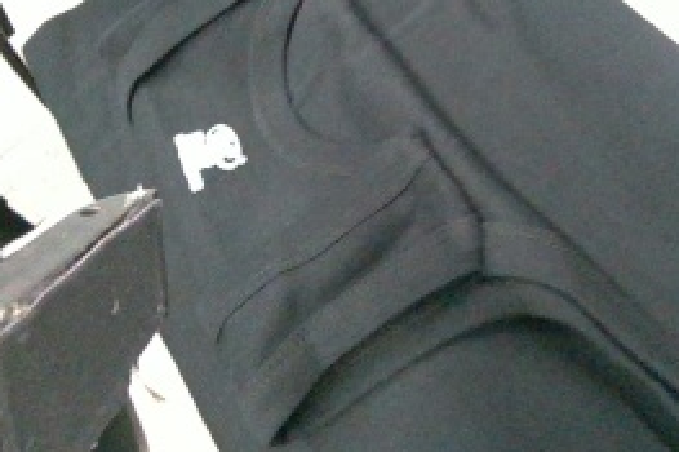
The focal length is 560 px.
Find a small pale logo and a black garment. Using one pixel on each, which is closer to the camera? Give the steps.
Small pale logo: pixel (210, 148), depth: about 22.9 cm
Black garment: pixel (440, 262), depth: about 17.8 cm
Compare the depths: 17.8 < 22.9
Answer: black garment
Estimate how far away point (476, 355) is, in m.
0.175
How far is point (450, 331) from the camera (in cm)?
17.6
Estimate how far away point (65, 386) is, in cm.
6.4
